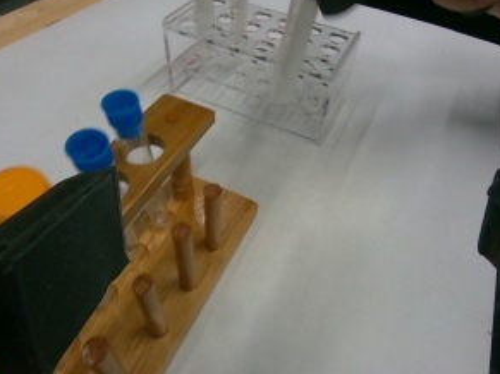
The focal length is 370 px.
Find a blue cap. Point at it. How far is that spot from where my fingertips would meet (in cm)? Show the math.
Where the fingertips would meet: pixel (298, 193), depth ≈ 11.4 cm
Blue cap: pixel (88, 148), depth ≈ 14.4 cm
Ahead = object depth − fingertip depth = 14.4 − 11.4 = 3.0 cm
Right of the fingertips ≈ -7.8 cm
Down from the fingertips ≈ -1.5 cm
Total distance = √(ahead² + right² + down²) = √(3.0² + (-7.8)² + (-1.5)²) = 8.5 cm
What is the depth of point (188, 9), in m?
0.33
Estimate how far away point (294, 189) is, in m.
0.30
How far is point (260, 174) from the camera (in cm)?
30.3
